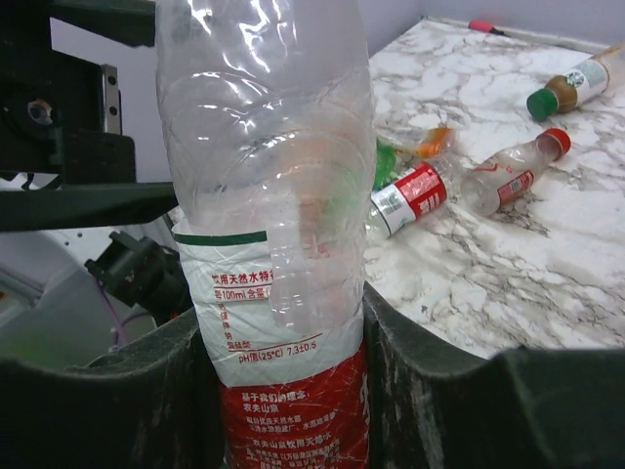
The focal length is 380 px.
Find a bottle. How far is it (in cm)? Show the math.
Position in the image: (509, 173)
Opposite edges: (465, 205), (565, 133)
Size in pixels = sqrt((565 - 465)**2 + (205 - 133)**2) = 123 px
Real size ~ 15.5 cm
Depth = focal length * real size / size in pixels = 380 * 15.5 / 123 = 47.9 cm
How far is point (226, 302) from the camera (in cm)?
9.6
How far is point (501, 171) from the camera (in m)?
0.467
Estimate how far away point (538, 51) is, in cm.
65.4
